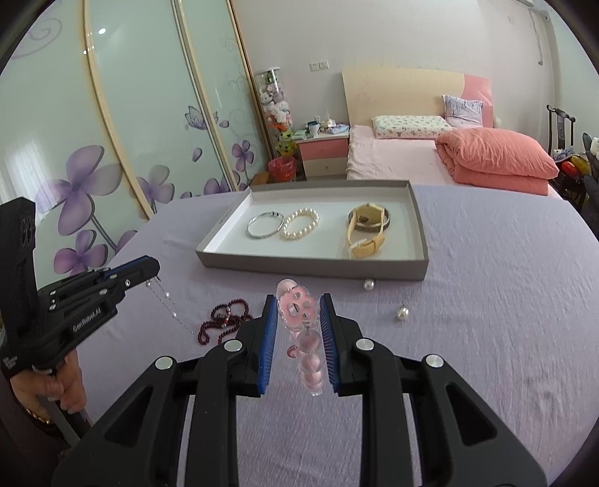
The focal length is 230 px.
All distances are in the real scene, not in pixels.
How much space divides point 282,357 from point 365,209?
0.740ft

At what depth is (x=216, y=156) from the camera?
1549 mm

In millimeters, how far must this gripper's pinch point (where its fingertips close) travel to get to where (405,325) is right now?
145

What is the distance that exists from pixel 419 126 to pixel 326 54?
1082 millimetres

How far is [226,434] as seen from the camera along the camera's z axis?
1.57 inches

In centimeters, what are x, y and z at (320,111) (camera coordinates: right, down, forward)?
(20.7, -127.2, 196.0)

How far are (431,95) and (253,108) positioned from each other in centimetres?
170.1

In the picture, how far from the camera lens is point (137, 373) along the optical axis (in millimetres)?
213

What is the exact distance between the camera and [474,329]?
0.18m

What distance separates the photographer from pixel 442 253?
0.886 ft

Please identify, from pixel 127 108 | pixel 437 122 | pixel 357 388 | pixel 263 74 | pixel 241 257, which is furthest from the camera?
pixel 263 74

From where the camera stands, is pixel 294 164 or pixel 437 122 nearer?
pixel 437 122

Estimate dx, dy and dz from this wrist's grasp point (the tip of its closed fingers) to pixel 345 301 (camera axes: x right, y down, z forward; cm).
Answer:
(5.1, 2.9, 12.5)

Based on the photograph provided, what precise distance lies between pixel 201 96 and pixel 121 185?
900 millimetres

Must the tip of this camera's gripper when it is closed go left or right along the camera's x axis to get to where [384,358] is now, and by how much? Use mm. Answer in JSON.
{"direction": "right", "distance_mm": 28}

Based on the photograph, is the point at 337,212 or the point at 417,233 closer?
the point at 417,233

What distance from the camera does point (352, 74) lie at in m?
1.61

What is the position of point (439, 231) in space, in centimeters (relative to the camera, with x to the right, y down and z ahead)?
(21.3, -1.8, 30.5)

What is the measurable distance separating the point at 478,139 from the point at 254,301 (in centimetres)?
123.7

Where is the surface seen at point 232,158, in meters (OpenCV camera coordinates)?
(-0.534, -0.684, 1.720)

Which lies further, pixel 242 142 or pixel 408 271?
pixel 242 142

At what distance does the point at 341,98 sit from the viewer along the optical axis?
183.2 cm

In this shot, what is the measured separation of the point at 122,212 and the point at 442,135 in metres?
1.80

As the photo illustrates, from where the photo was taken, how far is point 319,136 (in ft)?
6.08

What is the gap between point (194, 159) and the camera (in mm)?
1349

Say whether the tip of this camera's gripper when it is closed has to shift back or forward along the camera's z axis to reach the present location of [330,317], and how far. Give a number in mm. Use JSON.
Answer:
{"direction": "back", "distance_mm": 34}

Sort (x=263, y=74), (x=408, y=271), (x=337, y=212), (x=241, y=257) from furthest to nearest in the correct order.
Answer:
(x=263, y=74)
(x=337, y=212)
(x=241, y=257)
(x=408, y=271)
